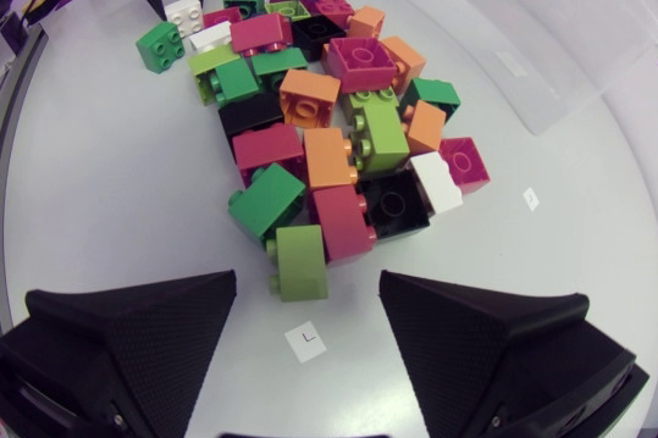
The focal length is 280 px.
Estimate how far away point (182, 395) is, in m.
0.061
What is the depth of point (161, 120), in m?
0.168
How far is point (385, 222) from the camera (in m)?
0.133
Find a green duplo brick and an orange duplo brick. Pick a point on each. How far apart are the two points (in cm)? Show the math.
Green duplo brick: pixel (160, 48), depth ≈ 16.5 cm
Orange duplo brick: pixel (310, 89), depth ≈ 14.3 cm
Offset in the image plane ≈ 12.8 cm
Depth offset = 16.5 − 14.3 = 2.2 cm
Total distance = √(offset in the image plane² + depth offset²) = √(12.8² + 2.2²) = 13.0 cm
